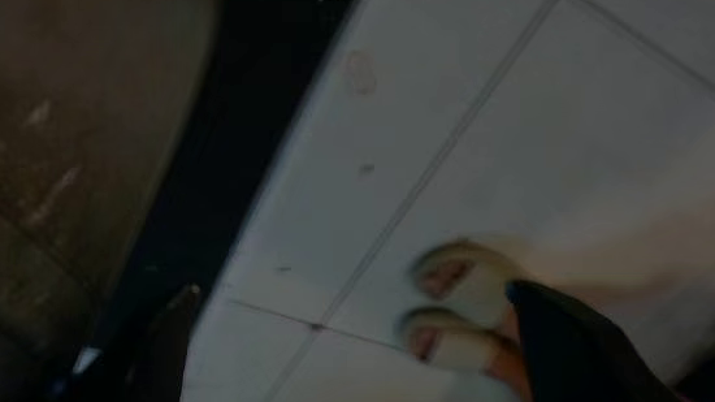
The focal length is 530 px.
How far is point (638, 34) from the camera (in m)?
0.614
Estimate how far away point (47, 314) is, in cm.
8.2
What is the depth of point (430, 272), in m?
0.776
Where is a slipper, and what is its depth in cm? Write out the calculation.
Position in the image: (460, 275)
Opposite edges: (449, 308), (486, 247)
Apparent size = √((486 − 449)² + (308 − 247)²) = 71 px
True size ≈ 11.0 cm
Depth = focal length × true size ÷ apparent size = 530 × 11.0 ÷ 71 = 82.1 cm
